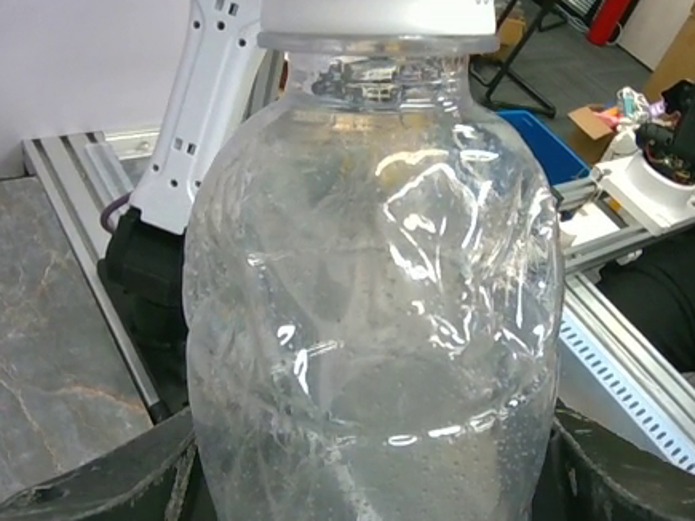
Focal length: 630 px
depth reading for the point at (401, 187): 7.7 cm
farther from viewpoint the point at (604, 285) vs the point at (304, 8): the point at (604, 285)
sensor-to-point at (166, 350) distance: 59.4 cm
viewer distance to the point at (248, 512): 8.5 cm
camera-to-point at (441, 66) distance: 8.3 cm
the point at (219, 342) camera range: 8.4 cm
